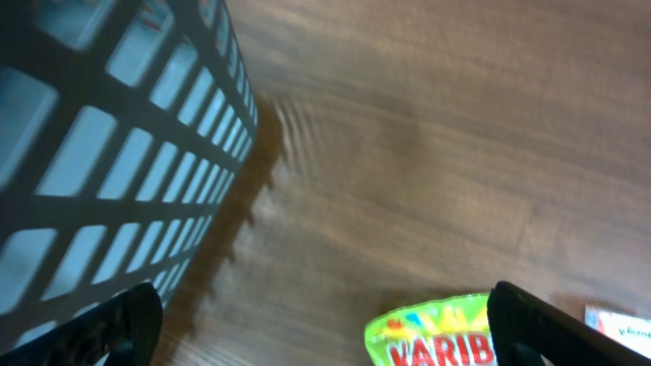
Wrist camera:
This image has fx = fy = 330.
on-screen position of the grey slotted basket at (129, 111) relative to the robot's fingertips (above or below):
above
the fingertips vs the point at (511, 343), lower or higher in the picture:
higher
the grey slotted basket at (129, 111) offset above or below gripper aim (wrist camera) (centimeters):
4.3 up
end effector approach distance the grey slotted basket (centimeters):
5.0
